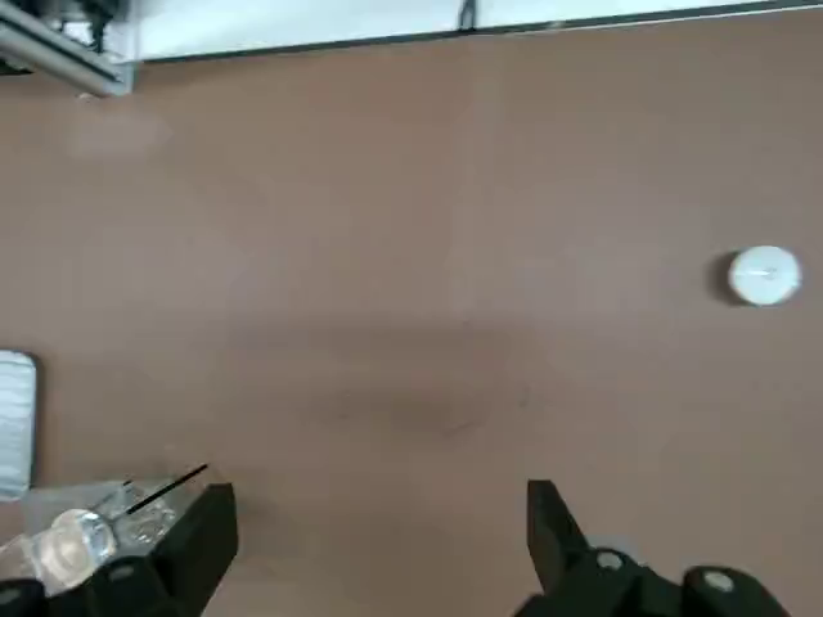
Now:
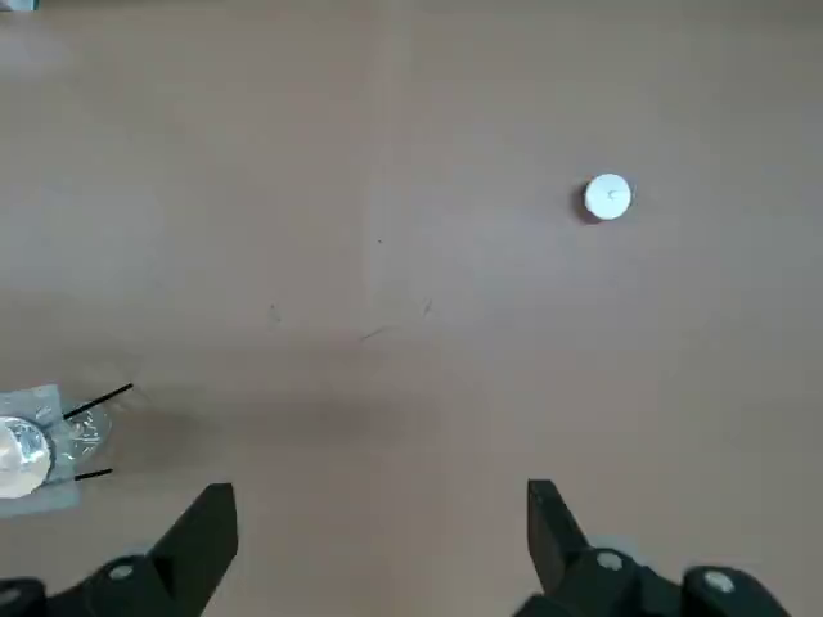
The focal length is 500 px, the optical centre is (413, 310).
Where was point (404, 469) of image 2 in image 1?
[491, 591]
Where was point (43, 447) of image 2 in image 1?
[108, 542]
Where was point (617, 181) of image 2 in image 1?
[779, 257]
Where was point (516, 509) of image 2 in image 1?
out of view
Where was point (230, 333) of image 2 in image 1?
[303, 419]
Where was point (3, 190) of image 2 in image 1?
[100, 266]
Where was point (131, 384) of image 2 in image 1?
[206, 466]
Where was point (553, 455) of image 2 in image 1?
hidden
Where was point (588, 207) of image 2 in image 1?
[733, 288]
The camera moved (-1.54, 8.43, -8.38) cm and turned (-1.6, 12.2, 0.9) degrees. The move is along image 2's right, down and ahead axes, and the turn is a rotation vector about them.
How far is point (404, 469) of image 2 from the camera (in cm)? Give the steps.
Same point in image 1: (491, 591)
Lens distortion: small
With the camera's turn undone = (491, 591) rotated by (1.6, -12.2, -0.9) degrees = (388, 570)
Shift in y = 570 − 469 = 101 px
Pixels from centre = 570 − 310 = 260 px
Depth = (focal length × move down − pixels from centre × move ahead) / shift = (500 × 8.43 − 260 × (-8.38)) / 101 = (4215 − (-2178.8)) / 101 = 6393.8 / 101 = 63.3 cm
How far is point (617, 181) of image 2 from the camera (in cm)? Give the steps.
Same point in image 1: (779, 257)
Lens distortion: small
With the camera's turn undone = (779, 257) rotated by (1.6, -12.2, -0.9) degrees = (636, 245)
Shift in y = 245 − 181 = 64 px
Pixels from centre = 245 − 310 = -65 px
Depth = (focal length × move down − pixels from centre × move ahead) / shift = (500 × 8.43 − (-65) × (-8.38)) / 64 = (4215 − 544.7) / 64 = 3670.3 / 64 = 57.3 cm
